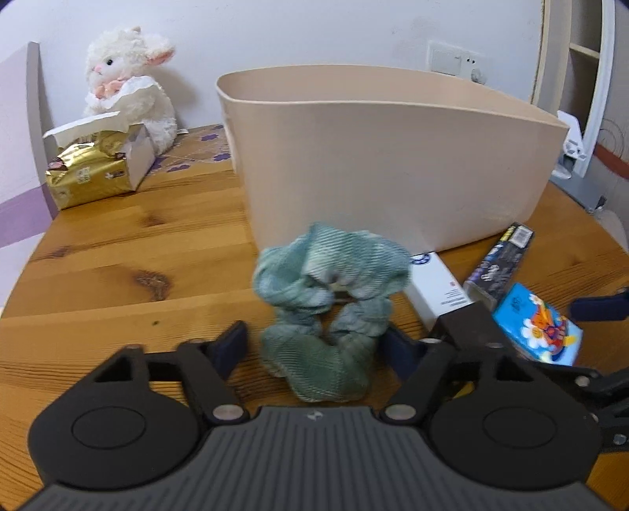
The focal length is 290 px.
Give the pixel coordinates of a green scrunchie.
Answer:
[326, 311]

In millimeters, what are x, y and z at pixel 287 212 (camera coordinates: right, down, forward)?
(-15, -22, 150)

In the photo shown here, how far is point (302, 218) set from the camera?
0.152 metres

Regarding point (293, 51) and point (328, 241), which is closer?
point (328, 241)

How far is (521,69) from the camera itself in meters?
0.528

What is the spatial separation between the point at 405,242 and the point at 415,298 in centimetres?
3.7

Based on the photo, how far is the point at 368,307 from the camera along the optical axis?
0.130 meters

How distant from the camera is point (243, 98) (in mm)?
256

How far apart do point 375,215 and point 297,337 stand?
0.078 meters

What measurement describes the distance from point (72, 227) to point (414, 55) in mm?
666

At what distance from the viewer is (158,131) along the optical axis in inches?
14.43

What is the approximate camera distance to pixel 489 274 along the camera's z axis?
0.564 ft

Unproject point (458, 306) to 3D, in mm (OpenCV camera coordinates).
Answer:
(87, 31, 163)

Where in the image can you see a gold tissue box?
(98, 165)

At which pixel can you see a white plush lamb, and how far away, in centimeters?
(130,87), 30.0 centimeters

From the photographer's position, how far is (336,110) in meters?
0.110

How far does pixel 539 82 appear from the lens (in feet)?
1.781

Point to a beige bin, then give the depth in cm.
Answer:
[393, 157], 13.4 cm

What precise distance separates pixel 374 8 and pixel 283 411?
626 mm

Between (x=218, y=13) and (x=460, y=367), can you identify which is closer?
(x=460, y=367)

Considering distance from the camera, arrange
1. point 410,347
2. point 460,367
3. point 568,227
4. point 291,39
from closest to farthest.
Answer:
point 460,367
point 410,347
point 568,227
point 291,39
